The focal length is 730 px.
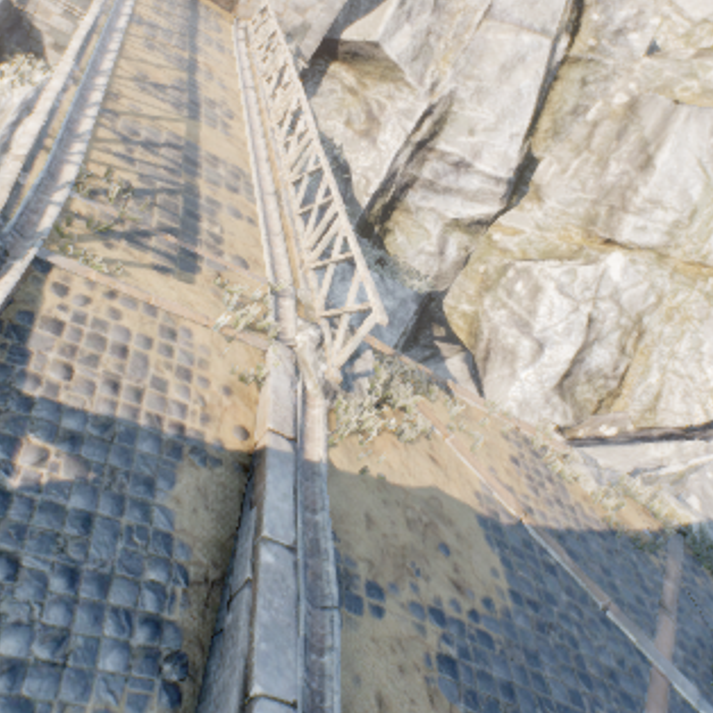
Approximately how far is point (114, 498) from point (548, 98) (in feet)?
76.5

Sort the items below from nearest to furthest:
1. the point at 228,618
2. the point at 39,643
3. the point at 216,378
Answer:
1. the point at 39,643
2. the point at 228,618
3. the point at 216,378

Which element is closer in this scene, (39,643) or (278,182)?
(39,643)

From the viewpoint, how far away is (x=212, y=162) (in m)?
12.6

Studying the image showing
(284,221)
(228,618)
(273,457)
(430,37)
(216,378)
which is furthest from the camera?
(430,37)

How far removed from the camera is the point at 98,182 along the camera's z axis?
31.8ft

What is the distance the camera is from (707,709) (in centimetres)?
922

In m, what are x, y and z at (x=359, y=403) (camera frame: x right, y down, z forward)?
(0.05, 0.54, 9.47)

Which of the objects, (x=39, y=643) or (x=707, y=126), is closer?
(x=39, y=643)

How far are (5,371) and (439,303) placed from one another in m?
19.8

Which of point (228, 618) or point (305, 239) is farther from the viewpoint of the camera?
point (305, 239)

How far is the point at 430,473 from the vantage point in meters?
9.50

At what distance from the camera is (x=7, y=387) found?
267 inches

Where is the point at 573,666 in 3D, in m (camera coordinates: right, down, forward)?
(2.36, 3.30, 8.34)

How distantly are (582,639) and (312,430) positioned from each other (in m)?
3.93

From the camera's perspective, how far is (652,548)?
11490 mm

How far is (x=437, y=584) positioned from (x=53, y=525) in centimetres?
388

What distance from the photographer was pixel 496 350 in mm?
23658

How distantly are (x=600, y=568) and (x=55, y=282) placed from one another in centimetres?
792

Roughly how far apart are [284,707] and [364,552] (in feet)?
7.08

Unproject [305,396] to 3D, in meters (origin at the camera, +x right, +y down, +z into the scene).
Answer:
(-0.62, 0.43, 9.00)

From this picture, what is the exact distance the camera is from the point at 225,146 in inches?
533

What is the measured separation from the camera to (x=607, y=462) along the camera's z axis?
19.3 meters
